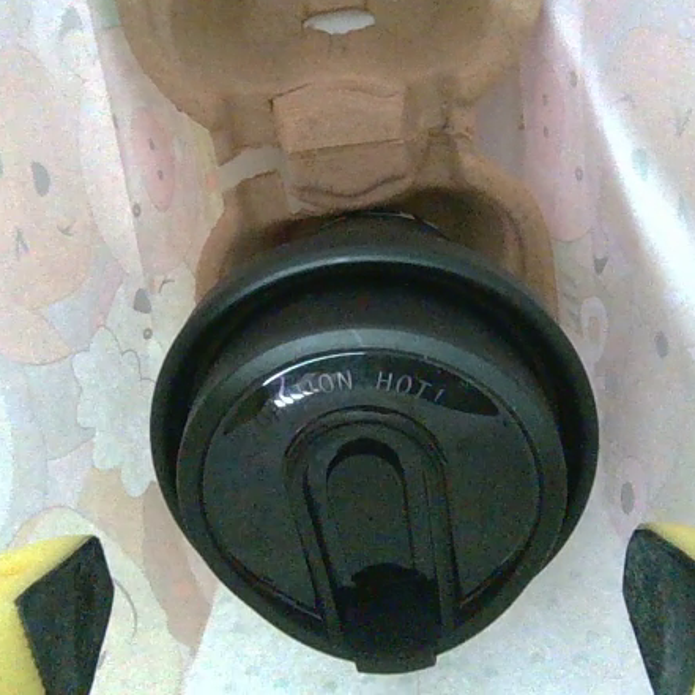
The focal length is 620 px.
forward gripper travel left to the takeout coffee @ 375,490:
1.5 centimetres.
